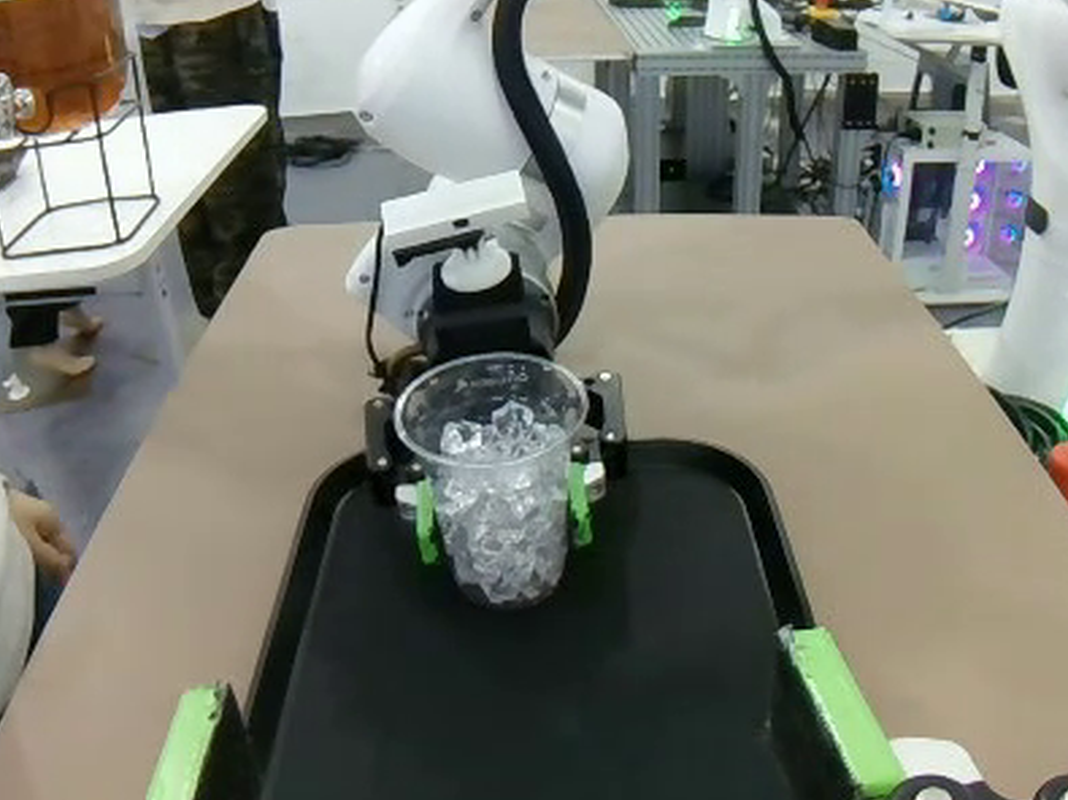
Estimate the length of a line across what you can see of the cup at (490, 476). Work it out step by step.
Actual size ≈ 12.6 cm
Endpoints: (490, 355), (490, 606)
Size in the image = 606 − 355 = 251 px
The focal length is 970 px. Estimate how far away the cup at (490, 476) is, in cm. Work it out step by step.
Distance from the camera = focal length × actual size / size in the image = 970 × 12.6 / 251 = 48.7 cm
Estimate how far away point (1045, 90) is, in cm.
72.4
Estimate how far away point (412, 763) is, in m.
0.405
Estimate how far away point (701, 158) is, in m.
2.989
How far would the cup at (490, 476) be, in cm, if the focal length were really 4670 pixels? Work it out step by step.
Distance from the camera = focal length × actual size / size in the image = 4670 × 12.6 / 251 = 234.4 cm
